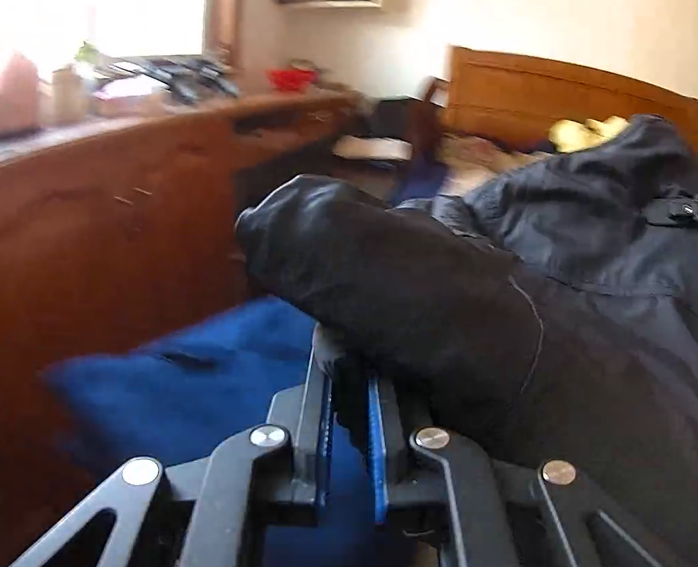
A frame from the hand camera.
Prompt: Need depth of pixel (629, 0) from the camera.
(A) 1389 mm
(B) 774 mm
Response: A

Prompt: camera to pixel (332, 64) distance pls
(A) 2048 mm
(B) 1356 mm
Response: A

Prompt: Which of pixel (95, 245) and pixel (417, 191) is at the front, depth-wise?
(A) pixel (95, 245)
(B) pixel (417, 191)
Response: A

Prompt: How much more distant than pixel (481, 530) is pixel (41, 76)?
(A) 576 mm
(B) 1182 mm
(C) 281 mm
Response: A

Prompt: If I'm looking through this camera, how far away is pixel (690, 121)?
(A) 1511 mm
(B) 780 mm
Response: A

